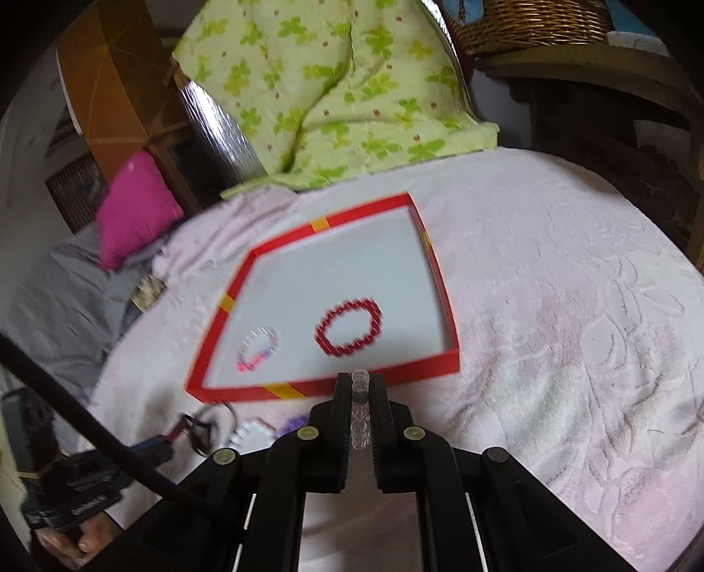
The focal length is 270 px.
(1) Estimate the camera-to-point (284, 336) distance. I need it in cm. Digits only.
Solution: 27.3
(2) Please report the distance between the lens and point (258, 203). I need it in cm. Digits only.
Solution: 58.6
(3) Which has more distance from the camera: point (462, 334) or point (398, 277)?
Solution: point (398, 277)
